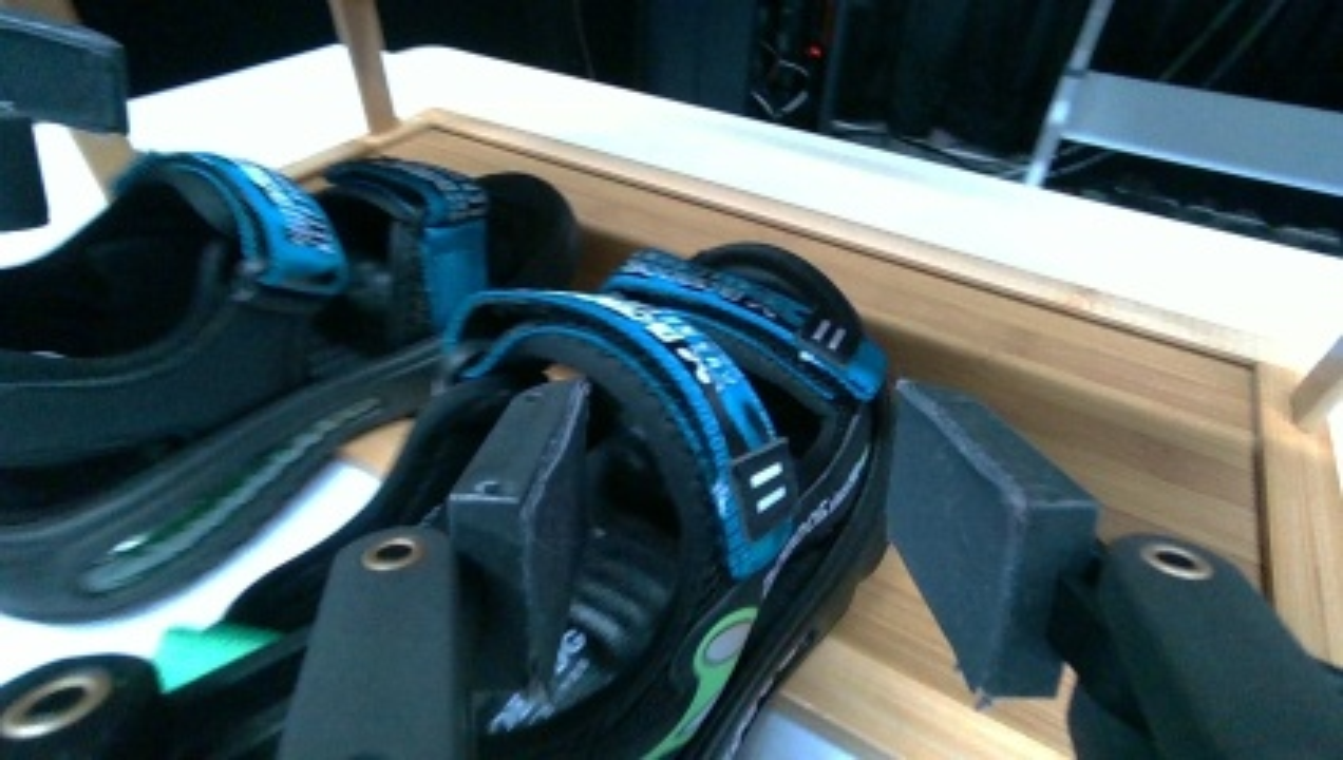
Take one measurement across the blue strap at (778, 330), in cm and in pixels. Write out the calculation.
Real size ≈ 6.4 cm
Edges: (629, 260), (881, 379)
Size in pixels = sqrt((881 - 629)^2 + (379 - 260)^2) = 279 px
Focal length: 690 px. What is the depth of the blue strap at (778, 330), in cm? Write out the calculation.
Depth = focal length * real size / size in pixels = 690 * 6.4 / 279 = 15.8 cm
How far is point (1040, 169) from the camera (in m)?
1.682
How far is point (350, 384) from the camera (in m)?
0.198
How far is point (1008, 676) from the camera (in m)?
0.074
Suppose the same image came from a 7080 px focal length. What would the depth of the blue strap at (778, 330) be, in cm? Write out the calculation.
Depth = focal length * real size / size in pixels = 7080 * 6.4 / 279 = 162.4 cm
